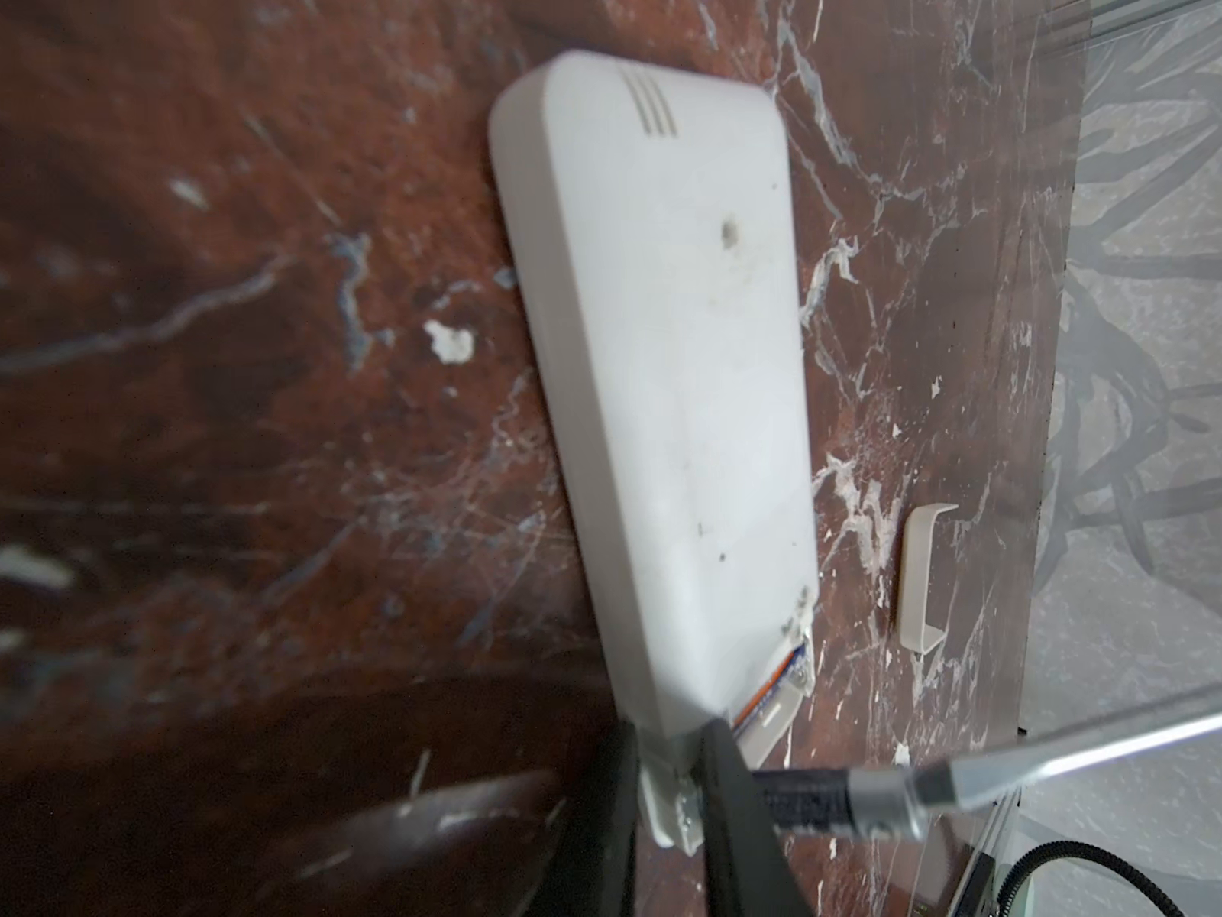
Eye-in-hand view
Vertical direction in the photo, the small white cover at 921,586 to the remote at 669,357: up.
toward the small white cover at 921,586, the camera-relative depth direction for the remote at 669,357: farther
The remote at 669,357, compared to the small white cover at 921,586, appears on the left side in the image.
